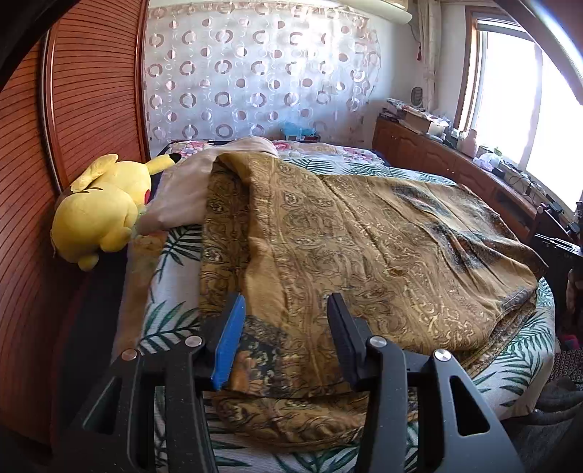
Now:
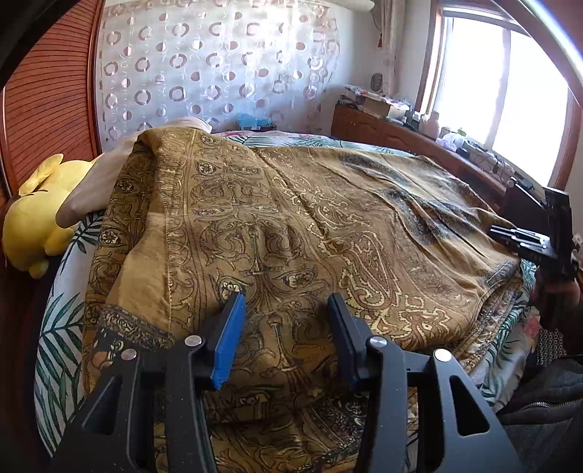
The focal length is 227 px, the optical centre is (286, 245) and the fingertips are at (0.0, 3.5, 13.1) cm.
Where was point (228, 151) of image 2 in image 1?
[302, 180]
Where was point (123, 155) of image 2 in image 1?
[202, 173]
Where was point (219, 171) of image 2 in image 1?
[301, 202]
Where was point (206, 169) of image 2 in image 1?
[290, 199]
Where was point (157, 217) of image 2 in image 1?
[261, 242]
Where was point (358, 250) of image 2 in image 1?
[413, 273]
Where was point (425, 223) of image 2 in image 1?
[459, 255]
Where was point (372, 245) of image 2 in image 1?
[423, 270]
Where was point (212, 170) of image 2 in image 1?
[296, 201]
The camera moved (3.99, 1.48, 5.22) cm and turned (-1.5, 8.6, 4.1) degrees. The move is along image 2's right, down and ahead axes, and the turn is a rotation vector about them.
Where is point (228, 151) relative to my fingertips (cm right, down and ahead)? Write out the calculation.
Same point in image 1: (302, 180)
Lens distortion: too large to triangulate
Depth by eye ≈ 24.2 cm
Right of the camera ≈ -6.7 cm
Down from the camera ≈ -11.0 cm
Offset = (right, down, depth) - fingertips = (-6.7, -11.0, 24.2) - (0.0, 3.5, 13.1) = (-6.7, -14.5, 11.1) cm
Would closing now pinch that exact spot? no
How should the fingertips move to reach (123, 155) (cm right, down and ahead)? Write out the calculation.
Same point in image 1: (202, 173)
Lens distortion: too large to triangulate
Depth by eye ≈ 20.5 cm
Right of the camera ≈ -19.7 cm
Down from the camera ≈ -10.9 cm
Offset = (right, down, depth) - fingertips = (-19.7, -10.9, 20.5) - (0.0, 3.5, 13.1) = (-19.7, -14.4, 7.4) cm
Would closing now pinch that exact spot? no
